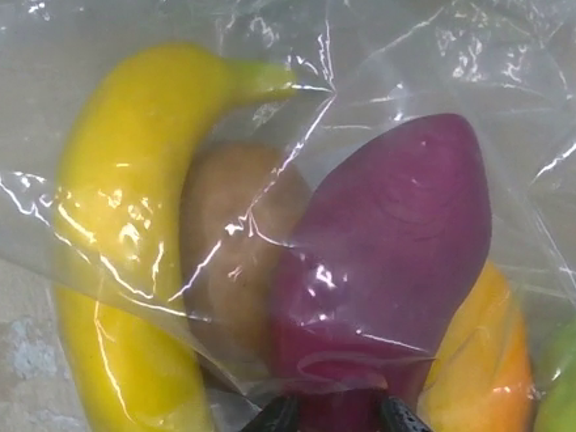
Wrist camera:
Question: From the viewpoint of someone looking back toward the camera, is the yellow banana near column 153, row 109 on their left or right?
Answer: right

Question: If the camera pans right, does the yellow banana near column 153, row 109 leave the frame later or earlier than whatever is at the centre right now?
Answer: earlier

